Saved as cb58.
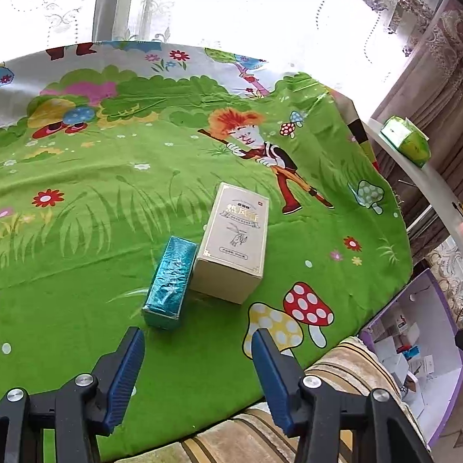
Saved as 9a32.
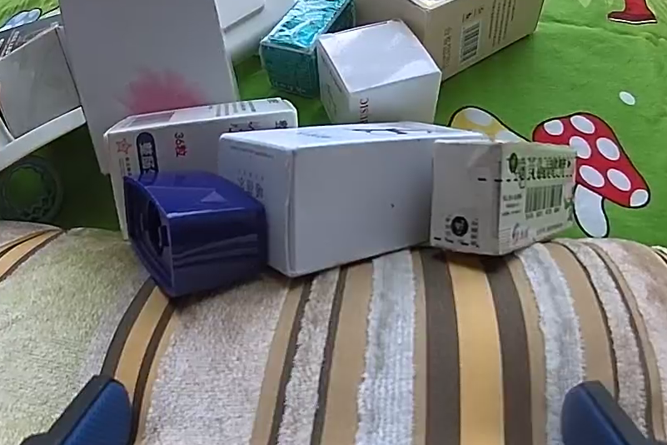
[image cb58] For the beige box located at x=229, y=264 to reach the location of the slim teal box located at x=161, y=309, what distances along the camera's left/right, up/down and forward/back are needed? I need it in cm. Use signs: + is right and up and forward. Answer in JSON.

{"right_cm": -4.8, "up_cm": -3.2, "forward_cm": -0.8}

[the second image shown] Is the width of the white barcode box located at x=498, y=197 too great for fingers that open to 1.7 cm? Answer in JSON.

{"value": true}

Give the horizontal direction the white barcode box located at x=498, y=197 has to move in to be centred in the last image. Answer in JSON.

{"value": "left"}

